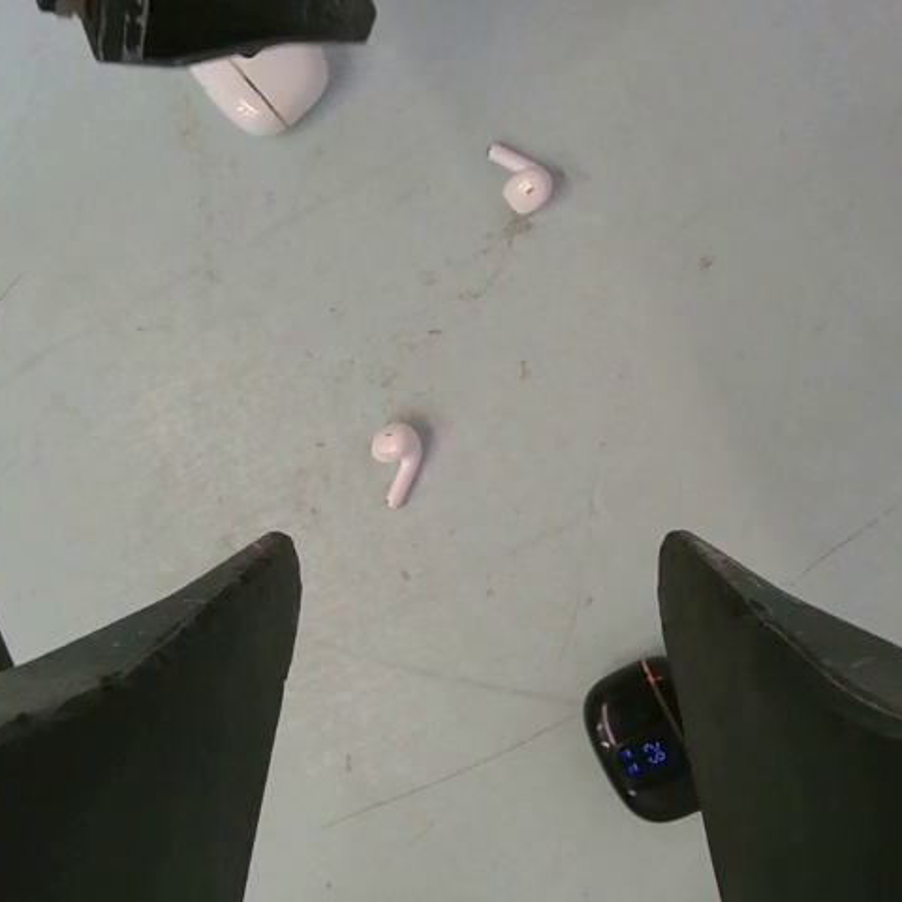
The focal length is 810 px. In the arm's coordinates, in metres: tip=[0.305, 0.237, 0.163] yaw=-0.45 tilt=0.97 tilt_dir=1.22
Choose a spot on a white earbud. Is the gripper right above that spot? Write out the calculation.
White earbud: pixel (528, 186)
Spot straight below the gripper: (539, 531)
Offset right in the picture ≈ 0.000 m
Offset up in the picture ≈ 0.127 m
Picture right, in the arm's axes = (cos(yaw), sin(yaw)) = (cos(-0.45), sin(-0.45)) = (0.900, -0.435)
Picture up, in the arm's axes = (-sin(yaw), cos(yaw)) = (0.435, 0.900)
Move = offset right * picture right + offset up * picture up = 0.000 * (0.900, -0.435) + 0.127 * (0.435, 0.900) = (0.055, 0.114) m
Goal = tip + move = (0.305, 0.237) + (0.055, 0.114) = (0.360, 0.351) m
Length of the move = sqrt(0.055^2 + 0.114^2) = 0.127 m
Lined up (within 0.02 m)? 0.127 >= 0.02, so no
